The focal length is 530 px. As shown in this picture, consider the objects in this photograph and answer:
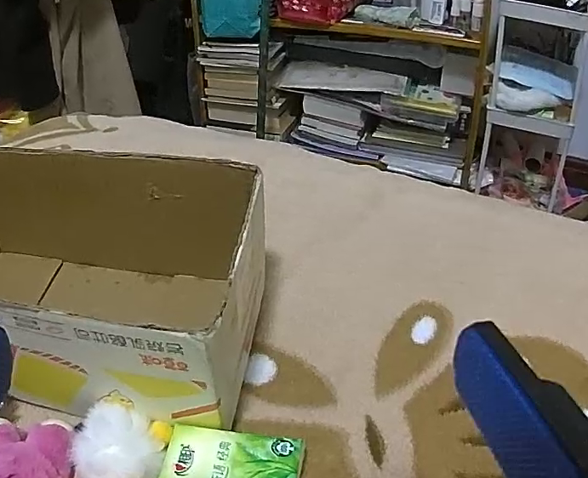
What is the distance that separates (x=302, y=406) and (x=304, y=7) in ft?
3.15

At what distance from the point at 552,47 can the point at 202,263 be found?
108.7 cm

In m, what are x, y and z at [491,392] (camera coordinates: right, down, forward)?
(0.039, 0.030, 0.095)

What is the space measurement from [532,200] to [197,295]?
985 mm

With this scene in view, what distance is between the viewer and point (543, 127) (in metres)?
0.99

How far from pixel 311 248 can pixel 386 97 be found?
0.79 meters

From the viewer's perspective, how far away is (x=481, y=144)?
112.2cm

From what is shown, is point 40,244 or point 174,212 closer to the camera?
point 174,212

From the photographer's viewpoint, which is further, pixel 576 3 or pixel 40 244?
pixel 576 3

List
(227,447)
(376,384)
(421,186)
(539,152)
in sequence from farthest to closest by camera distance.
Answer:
(539,152)
(421,186)
(376,384)
(227,447)

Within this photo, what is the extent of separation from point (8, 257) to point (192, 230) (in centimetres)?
18.0

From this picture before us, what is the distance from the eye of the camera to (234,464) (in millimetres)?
265

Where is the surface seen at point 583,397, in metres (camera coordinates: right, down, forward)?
(0.206, 0.117, 0.320)

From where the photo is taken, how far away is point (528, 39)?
43.38 inches

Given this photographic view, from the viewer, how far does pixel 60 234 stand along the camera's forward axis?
1.306 ft

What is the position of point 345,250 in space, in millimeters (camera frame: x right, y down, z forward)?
(45, 10, 460)

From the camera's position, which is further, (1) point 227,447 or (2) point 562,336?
(2) point 562,336

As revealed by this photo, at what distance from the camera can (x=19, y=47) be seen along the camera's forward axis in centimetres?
105.2

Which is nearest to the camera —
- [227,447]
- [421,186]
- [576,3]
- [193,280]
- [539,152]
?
[227,447]

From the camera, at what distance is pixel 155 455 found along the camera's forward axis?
269 mm

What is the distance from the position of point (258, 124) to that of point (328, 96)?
201mm

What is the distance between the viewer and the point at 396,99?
3.747 ft

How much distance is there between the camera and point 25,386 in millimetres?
297
